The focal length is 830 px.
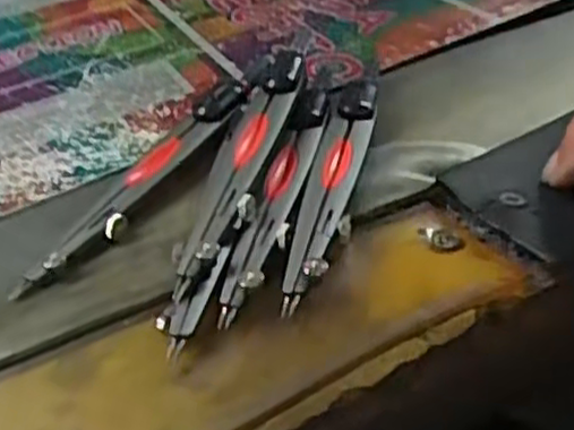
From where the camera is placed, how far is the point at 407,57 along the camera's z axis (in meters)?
0.323

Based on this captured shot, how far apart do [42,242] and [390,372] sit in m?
0.111

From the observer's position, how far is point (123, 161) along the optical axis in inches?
11.07

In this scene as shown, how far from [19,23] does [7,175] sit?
0.389 feet

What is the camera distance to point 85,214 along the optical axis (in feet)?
0.837

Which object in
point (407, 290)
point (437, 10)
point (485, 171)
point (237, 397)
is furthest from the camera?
point (437, 10)

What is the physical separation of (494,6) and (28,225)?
8.11 inches

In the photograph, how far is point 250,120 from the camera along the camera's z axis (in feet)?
0.855

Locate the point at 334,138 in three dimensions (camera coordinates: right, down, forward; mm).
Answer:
(15, -24, 267)

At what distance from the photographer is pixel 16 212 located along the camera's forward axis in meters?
0.265

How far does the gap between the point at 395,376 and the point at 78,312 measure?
8.6 cm

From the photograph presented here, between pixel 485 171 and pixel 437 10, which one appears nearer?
pixel 485 171

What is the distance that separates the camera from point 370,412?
211 mm

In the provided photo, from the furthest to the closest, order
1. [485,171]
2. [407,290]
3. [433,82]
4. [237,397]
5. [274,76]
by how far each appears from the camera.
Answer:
[433,82] > [274,76] > [485,171] > [407,290] > [237,397]

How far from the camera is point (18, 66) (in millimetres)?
342

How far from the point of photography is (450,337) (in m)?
0.215

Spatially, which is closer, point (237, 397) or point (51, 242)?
point (237, 397)

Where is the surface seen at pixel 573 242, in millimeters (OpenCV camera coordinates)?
(79, 8, 232)

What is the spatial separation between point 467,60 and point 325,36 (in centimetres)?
5.9

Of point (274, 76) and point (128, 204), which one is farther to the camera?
point (274, 76)

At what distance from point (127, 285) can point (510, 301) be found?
10.4 centimetres

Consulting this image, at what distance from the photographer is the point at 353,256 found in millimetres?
234

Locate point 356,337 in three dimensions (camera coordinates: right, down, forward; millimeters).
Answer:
(17, 31, 211)
